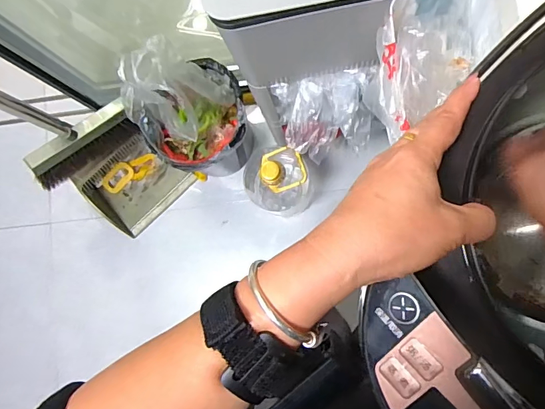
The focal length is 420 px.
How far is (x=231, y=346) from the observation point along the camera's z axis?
8.28 inches

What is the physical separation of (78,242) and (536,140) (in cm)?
138.5

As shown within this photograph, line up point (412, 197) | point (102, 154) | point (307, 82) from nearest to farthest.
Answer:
point (412, 197)
point (307, 82)
point (102, 154)

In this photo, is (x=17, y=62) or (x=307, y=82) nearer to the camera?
(x=307, y=82)

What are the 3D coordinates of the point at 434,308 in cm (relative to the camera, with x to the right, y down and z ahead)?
(8.9, 5.7, 23.0)

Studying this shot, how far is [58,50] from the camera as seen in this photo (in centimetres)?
118.0

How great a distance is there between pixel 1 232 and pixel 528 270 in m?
1.373

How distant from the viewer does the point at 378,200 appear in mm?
219

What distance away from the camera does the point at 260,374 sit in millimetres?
213

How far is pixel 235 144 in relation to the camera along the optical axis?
1.011 m

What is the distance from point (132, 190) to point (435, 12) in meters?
0.960

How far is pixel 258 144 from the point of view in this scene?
1258mm

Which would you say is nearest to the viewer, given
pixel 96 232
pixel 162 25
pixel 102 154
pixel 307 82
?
pixel 307 82

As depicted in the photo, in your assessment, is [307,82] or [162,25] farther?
[162,25]

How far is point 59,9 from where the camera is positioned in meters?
1.134

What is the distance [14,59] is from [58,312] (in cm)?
93.9

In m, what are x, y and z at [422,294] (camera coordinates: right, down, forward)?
(0.084, 0.050, 0.232)

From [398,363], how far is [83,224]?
4.195ft

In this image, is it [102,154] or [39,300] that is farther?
[39,300]

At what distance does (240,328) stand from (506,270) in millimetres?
268

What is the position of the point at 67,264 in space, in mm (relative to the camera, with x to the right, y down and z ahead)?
(-702, 204, 1464)

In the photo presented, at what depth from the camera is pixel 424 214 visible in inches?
8.37

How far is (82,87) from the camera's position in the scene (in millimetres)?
1258
